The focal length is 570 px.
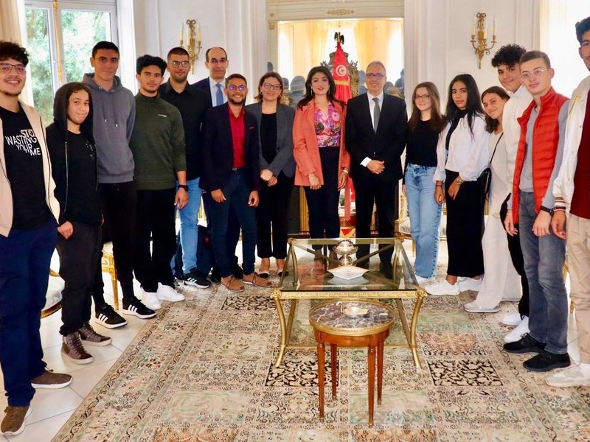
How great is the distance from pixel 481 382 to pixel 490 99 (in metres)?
1.77

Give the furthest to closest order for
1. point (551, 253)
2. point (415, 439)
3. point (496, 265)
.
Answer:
point (496, 265)
point (551, 253)
point (415, 439)

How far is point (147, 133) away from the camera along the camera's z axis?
12.4 feet

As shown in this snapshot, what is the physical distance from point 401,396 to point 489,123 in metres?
1.91

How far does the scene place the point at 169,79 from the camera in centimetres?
416

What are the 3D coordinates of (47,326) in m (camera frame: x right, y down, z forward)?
(-1.57, 0.67, 3.68)

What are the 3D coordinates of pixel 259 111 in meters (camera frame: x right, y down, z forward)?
(-0.26, -0.83, 4.35)

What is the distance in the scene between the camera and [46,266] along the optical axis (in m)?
2.66

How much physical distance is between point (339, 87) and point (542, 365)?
4188 millimetres

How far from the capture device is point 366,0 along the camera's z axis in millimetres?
6365

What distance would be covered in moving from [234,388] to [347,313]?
795 millimetres

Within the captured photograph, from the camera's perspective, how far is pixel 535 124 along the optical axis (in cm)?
281

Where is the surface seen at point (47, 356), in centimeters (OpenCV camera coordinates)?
(-138, 76, 323)

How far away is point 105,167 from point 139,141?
41 cm

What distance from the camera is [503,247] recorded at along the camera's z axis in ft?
12.1

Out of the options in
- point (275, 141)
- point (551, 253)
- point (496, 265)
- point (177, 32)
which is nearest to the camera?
point (551, 253)

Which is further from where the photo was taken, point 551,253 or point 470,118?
point 470,118

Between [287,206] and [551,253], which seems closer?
[551,253]

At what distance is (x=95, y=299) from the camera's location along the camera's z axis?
3629 mm

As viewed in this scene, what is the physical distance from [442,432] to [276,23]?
17.3 ft

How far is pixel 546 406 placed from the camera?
253 centimetres

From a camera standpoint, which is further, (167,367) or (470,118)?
(470,118)

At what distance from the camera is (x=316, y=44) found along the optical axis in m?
6.54
